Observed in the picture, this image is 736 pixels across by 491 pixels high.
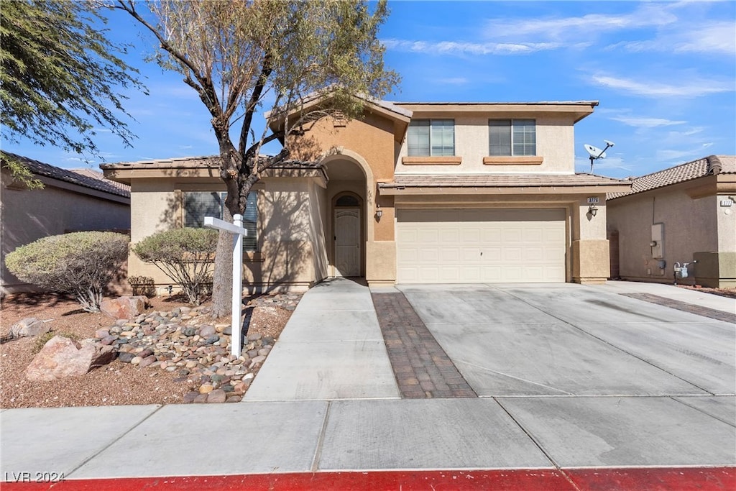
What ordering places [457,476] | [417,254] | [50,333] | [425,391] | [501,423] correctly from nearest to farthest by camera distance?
[457,476] < [501,423] < [425,391] < [50,333] < [417,254]

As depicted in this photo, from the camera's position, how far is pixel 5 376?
218 inches

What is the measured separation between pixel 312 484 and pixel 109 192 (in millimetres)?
14056

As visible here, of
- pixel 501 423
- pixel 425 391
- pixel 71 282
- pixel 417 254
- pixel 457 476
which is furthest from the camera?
pixel 417 254

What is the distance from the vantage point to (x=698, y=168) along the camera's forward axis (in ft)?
46.8

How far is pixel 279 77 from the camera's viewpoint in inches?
311

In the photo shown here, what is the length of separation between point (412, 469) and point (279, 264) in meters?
8.48

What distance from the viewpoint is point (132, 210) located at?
11273 mm

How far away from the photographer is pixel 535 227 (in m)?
13.2

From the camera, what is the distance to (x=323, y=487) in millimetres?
3209

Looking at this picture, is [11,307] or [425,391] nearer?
[425,391]

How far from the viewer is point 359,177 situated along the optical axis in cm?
1527

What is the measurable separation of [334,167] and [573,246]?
795cm

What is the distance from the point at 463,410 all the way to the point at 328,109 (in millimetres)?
6933

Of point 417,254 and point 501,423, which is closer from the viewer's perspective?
point 501,423

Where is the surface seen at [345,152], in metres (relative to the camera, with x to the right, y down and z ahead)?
(-0.67, -2.77, 12.49)

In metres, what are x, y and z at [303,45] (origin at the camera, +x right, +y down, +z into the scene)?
(-1.15, -3.59, 7.56)

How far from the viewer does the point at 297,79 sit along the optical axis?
7.98 m

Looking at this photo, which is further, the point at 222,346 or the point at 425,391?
the point at 222,346

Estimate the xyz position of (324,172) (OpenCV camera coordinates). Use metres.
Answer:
(-1.29, -2.16, 12.54)

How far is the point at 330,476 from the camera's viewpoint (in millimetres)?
3350

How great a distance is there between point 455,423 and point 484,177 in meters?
10.3

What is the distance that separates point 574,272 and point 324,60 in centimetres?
973
